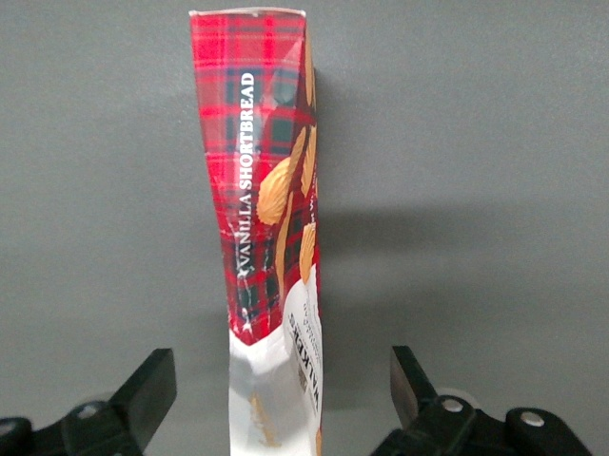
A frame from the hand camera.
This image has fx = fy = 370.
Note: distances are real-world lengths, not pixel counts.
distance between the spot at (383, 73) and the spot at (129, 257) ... 0.21 metres.
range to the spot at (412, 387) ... 0.12 metres.
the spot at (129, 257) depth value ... 0.25 metres.
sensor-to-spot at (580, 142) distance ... 0.24 metres.
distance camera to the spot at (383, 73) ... 0.23 metres.
